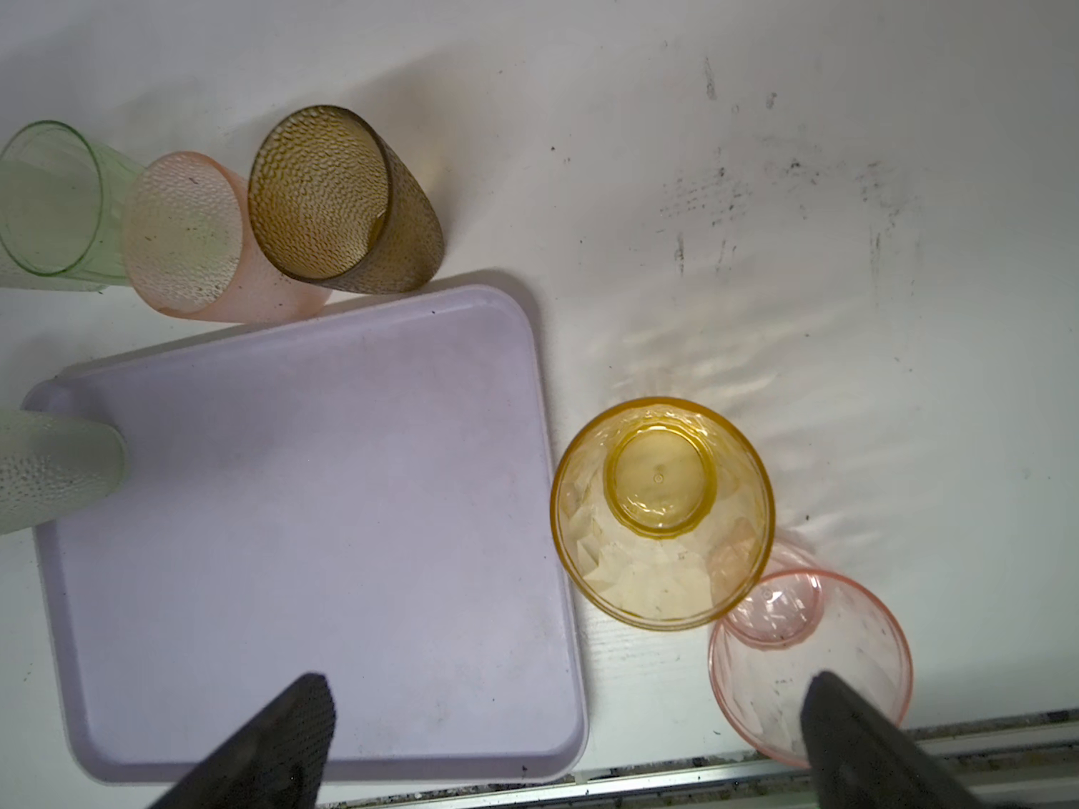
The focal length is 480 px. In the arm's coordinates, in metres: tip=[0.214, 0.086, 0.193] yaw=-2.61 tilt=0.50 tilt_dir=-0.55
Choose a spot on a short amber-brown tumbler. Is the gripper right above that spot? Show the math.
Short amber-brown tumbler: pixel (340, 209)
Going straight down, the gripper lands at: (644, 508)
Offset right in the picture: about -0.165 m
Offset up in the picture: about 0.155 m
Picture right, in the arm's axes = (cos(yaw), sin(yaw)) = (cos(-2.61), sin(-2.61)) = (-0.862, -0.507)
Picture up, in the arm's axes = (-sin(yaw), cos(yaw)) = (0.507, -0.862)
Move = offset right * picture right + offset up * picture up = -0.165 * (-0.862, -0.507) + 0.155 * (0.507, -0.862) = (0.221, -0.050) m
New position = tip + move = (0.214, 0.086) + (0.221, -0.050) = (0.435, 0.036) m
Length of the move = sqrt(0.221^2 + (-0.050)^2) = 0.227 m
Lined up (within 0.02 m)? 0.227 >= 0.02, so no
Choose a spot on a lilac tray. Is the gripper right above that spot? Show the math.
Lilac tray: pixel (321, 528)
Going straight down, the gripper lands at: (644, 508)
Offset right in the picture: about -0.204 m
Offset up in the picture: about -0.021 m
Picture right, in the arm's axes = (cos(yaw), sin(yaw)) = (cos(-2.61), sin(-2.61)) = (-0.862, -0.507)
Picture up, in the arm's axes = (-sin(yaw), cos(yaw)) = (0.507, -0.862)
Move = offset right * picture right + offset up * picture up = -0.204 * (-0.862, -0.507) + (-0.021) * (0.507, -0.862) = (0.165, 0.122) m
New position = tip + move = (0.214, 0.086) + (0.165, 0.122) = (0.379, 0.208) m
Length of the move = sqrt(0.165^2 + 0.122^2) = 0.205 m
Lined up (within 0.02 m)? 0.205 >= 0.02, so no
